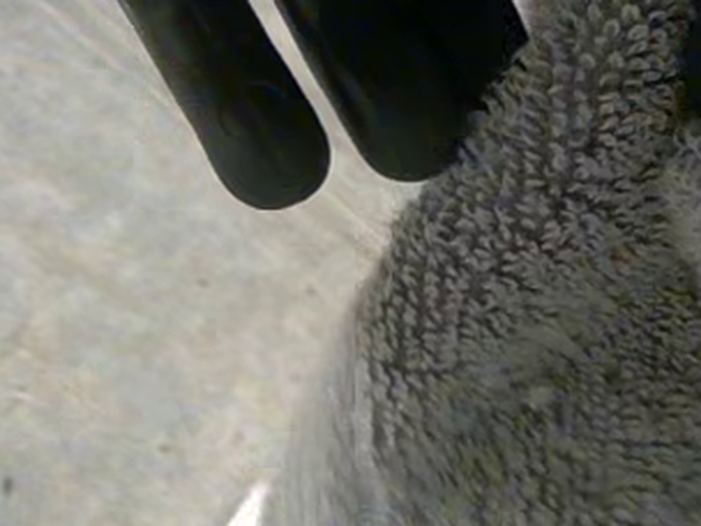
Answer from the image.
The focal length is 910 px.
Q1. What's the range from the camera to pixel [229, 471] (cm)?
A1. 50.3 centimeters.

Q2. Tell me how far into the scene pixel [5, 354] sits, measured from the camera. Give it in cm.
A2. 47.8 centimeters.

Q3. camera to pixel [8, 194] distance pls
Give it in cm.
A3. 48.4 centimeters.

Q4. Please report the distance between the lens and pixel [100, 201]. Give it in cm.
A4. 49.6 centimeters.

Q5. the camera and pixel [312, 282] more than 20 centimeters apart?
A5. Yes.

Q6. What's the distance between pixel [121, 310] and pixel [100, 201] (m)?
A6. 0.057 meters.

